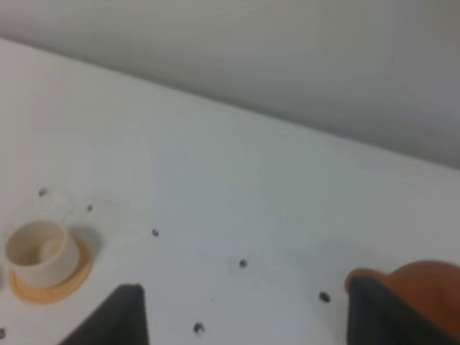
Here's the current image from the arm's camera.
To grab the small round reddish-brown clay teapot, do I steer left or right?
right

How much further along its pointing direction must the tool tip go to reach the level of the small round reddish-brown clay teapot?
174 mm

